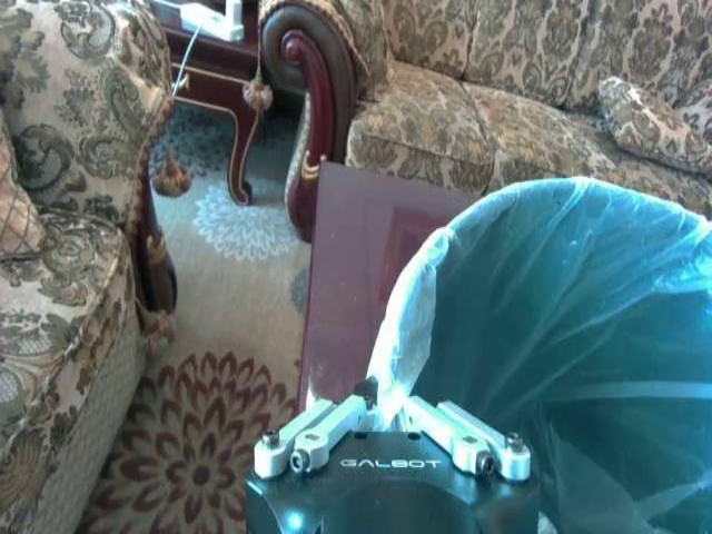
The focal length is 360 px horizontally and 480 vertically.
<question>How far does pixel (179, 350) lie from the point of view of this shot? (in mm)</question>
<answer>Estimated at 1089 millimetres.</answer>
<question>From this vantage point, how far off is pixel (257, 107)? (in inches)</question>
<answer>Depth: 48.3 inches.</answer>
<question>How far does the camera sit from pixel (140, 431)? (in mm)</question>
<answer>About 943 millimetres.</answer>
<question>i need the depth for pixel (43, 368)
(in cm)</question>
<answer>Maybe 52.1 centimetres.</answer>
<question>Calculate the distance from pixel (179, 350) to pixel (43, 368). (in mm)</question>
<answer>The distance is about 580 millimetres.</answer>
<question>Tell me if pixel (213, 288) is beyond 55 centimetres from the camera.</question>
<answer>yep</answer>
